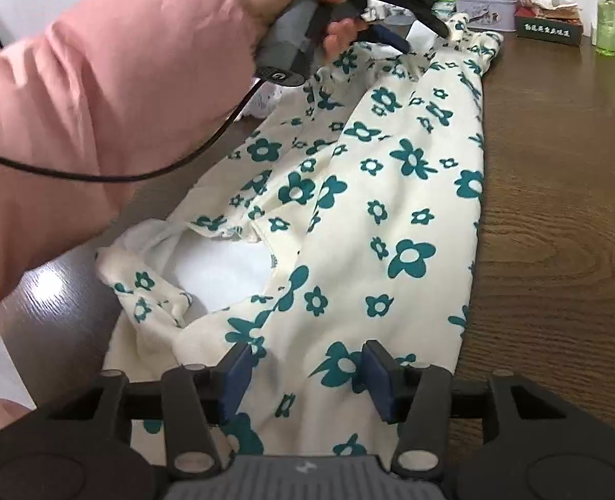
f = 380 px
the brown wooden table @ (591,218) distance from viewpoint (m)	0.205
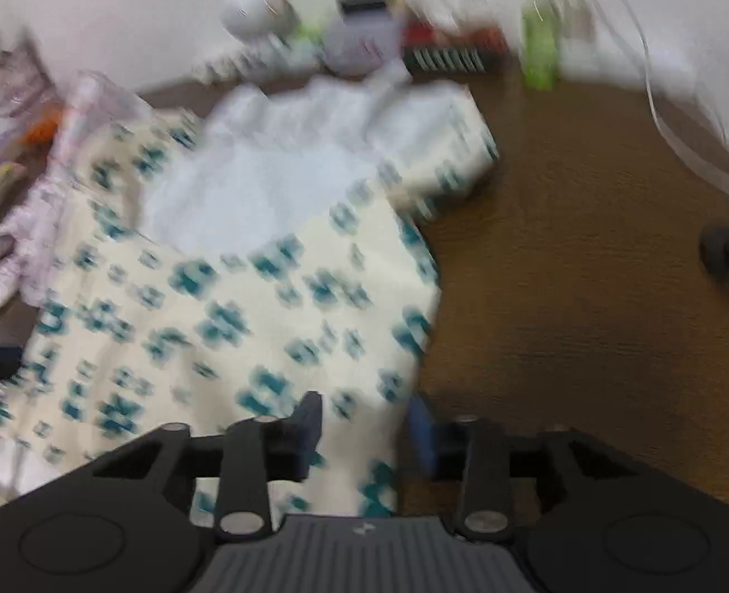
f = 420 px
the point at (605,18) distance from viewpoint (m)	0.345
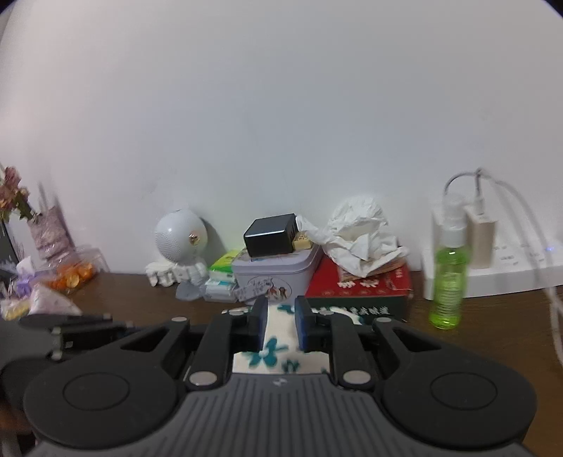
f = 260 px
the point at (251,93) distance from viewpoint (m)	0.284
